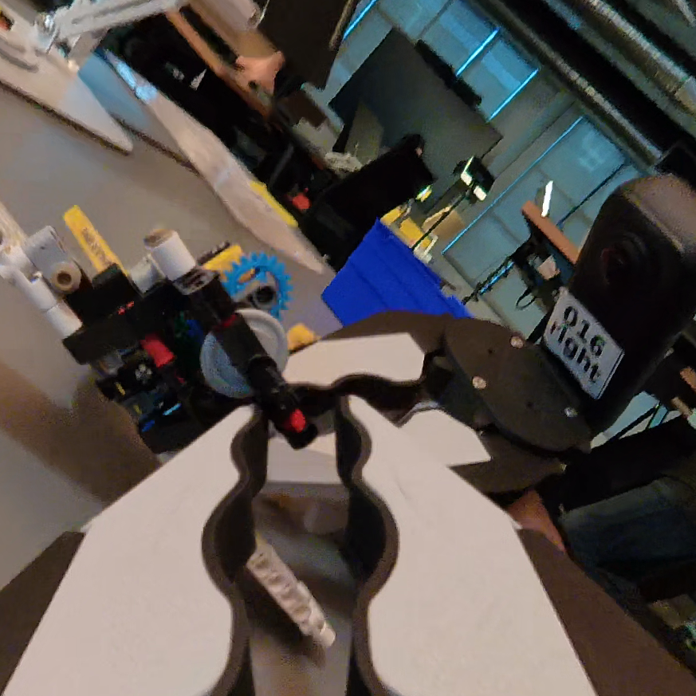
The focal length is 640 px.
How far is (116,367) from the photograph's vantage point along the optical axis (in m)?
0.171

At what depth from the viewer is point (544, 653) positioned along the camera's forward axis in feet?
0.235

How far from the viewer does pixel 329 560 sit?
0.953 ft

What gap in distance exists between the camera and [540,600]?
0.261ft

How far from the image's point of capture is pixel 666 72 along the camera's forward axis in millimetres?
5435

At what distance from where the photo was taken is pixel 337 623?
0.256 metres

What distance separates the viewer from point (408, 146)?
2.579 metres

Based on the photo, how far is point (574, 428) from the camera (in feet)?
0.855
